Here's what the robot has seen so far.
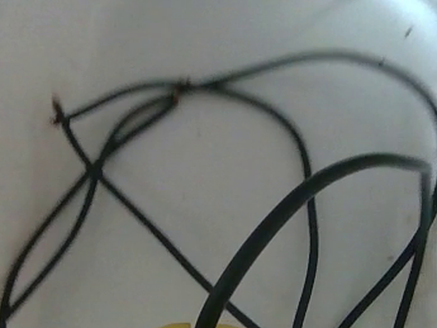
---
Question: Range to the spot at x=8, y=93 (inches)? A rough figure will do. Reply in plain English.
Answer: The range from the camera to the spot at x=8, y=93 is 6 in.

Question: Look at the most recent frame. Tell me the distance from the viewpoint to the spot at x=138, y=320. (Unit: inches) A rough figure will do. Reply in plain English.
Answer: The estimated depth of the spot at x=138, y=320 from the camera is 7 in.

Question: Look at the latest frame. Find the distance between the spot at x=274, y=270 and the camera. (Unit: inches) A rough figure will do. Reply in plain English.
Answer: The spot at x=274, y=270 lies at roughly 7 in from the camera.

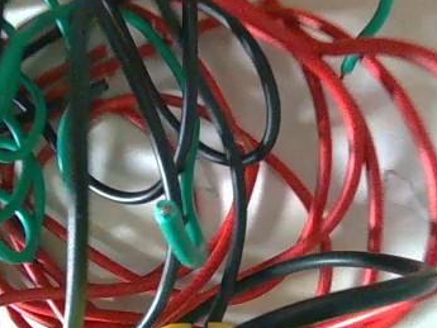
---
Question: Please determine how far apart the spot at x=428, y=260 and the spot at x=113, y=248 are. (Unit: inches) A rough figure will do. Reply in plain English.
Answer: The Euclidean distance from the spot at x=428, y=260 to the spot at x=113, y=248 measures 3 in.

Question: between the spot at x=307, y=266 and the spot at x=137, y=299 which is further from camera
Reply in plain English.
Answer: Of the spot at x=307, y=266 and the spot at x=137, y=299, the one sitting further away is the spot at x=137, y=299.

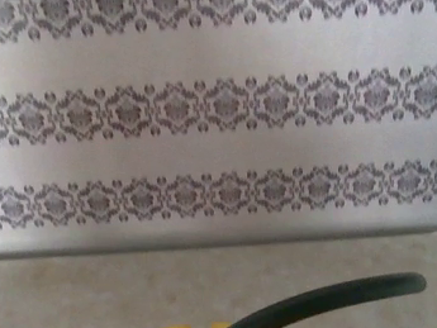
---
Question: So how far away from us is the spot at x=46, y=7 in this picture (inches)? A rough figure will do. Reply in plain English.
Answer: The spot at x=46, y=7 has a depth from the camera of 21 in.

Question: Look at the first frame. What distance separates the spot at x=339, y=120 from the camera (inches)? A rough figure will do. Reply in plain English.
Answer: Relative to the camera, the spot at x=339, y=120 sits at a depth of 8 in.

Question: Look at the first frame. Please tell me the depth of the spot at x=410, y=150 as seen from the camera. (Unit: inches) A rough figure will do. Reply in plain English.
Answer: As far as I can tell, the spot at x=410, y=150 is 8 in from the camera.

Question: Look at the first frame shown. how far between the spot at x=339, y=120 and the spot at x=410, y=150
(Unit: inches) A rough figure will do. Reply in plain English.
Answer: Going straight from the spot at x=339, y=120 to the spot at x=410, y=150 covers 1 in.

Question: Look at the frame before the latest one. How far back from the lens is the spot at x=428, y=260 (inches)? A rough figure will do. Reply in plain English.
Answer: The range from the camera to the spot at x=428, y=260 is 5 in.

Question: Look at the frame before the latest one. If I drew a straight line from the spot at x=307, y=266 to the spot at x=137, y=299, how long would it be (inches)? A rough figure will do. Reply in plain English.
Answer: The spot at x=307, y=266 and the spot at x=137, y=299 sit about 2 in from each other.

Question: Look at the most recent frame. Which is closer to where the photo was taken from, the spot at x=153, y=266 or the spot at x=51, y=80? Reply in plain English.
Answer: Of the spot at x=153, y=266 and the spot at x=51, y=80, the one in front from the camera's view is the spot at x=51, y=80.

